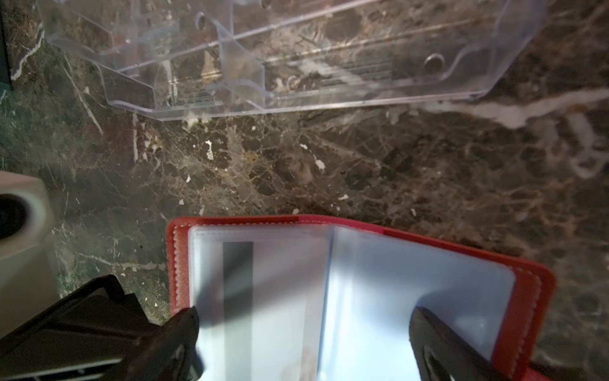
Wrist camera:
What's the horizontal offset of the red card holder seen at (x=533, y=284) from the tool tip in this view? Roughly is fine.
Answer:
Right: 9 cm
